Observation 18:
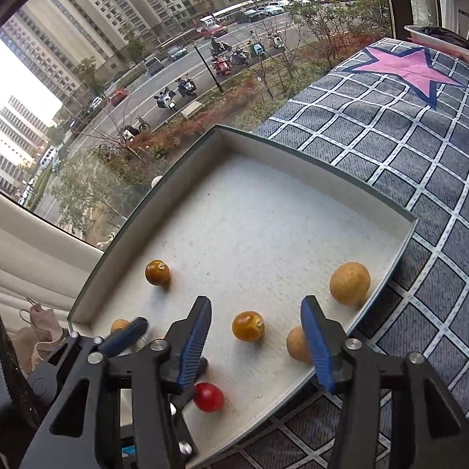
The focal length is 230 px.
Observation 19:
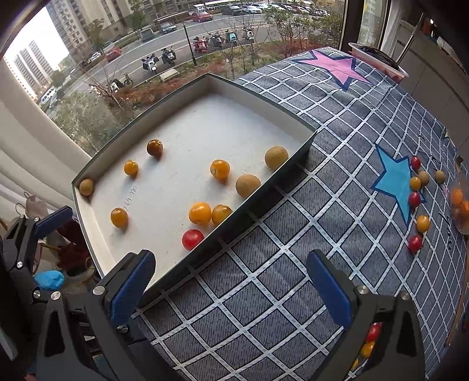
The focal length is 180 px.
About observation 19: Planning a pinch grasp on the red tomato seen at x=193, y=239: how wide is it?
~2.2 cm
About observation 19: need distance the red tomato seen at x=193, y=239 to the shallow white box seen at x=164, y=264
~4.8 cm
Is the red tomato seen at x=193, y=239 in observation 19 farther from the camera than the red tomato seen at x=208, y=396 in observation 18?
Yes
